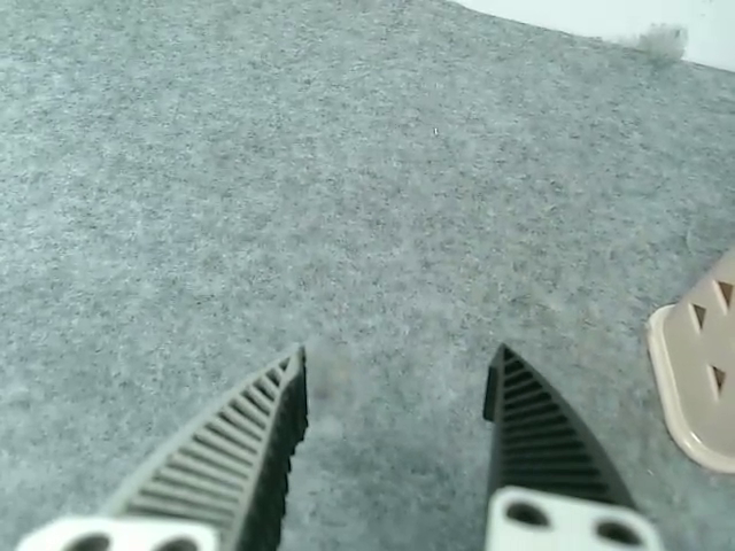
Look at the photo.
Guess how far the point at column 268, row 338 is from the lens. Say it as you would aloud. twenty centimetres
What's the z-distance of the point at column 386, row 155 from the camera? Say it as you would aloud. twenty-seven centimetres
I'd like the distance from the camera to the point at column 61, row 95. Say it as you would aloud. twenty-eight centimetres
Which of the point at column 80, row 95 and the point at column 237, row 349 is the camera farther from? the point at column 80, row 95
